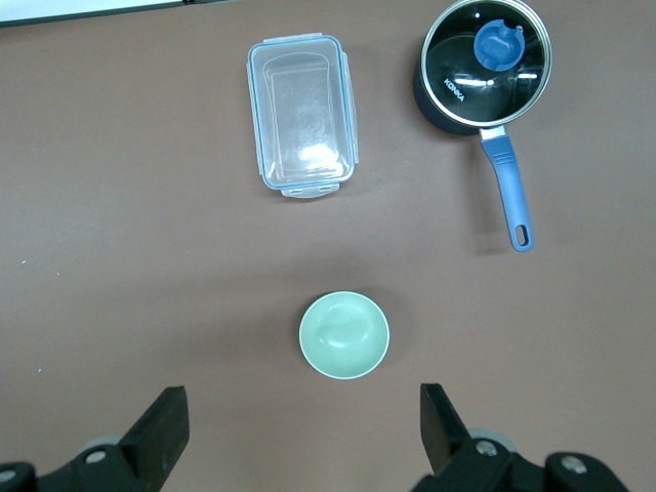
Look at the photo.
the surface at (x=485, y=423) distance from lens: 644mm
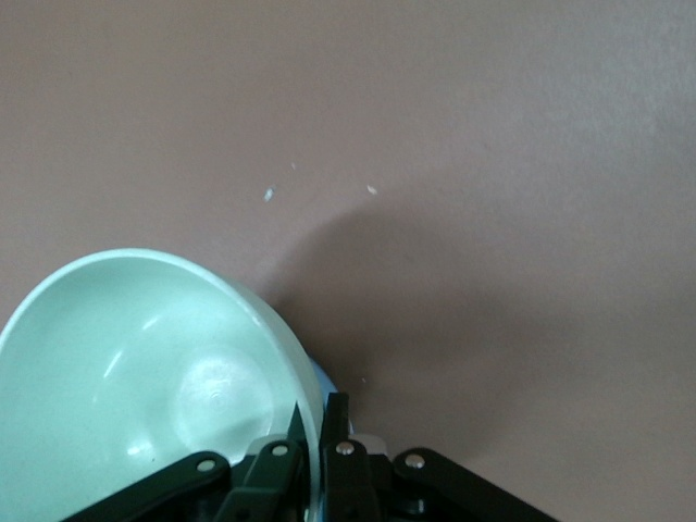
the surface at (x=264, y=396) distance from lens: 183mm
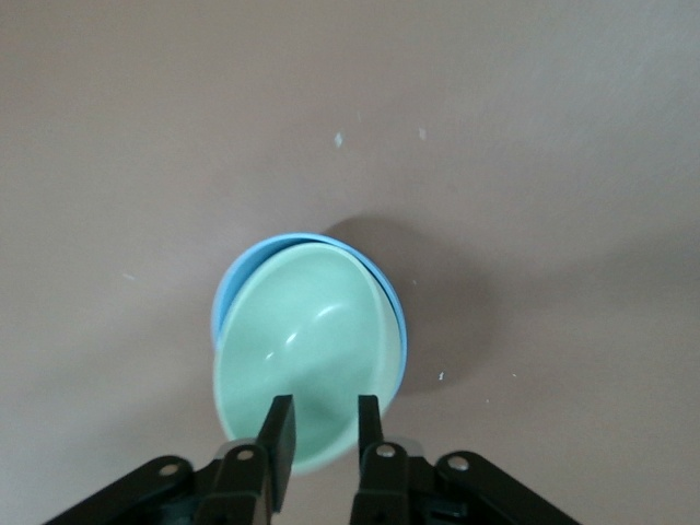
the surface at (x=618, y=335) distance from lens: 251mm
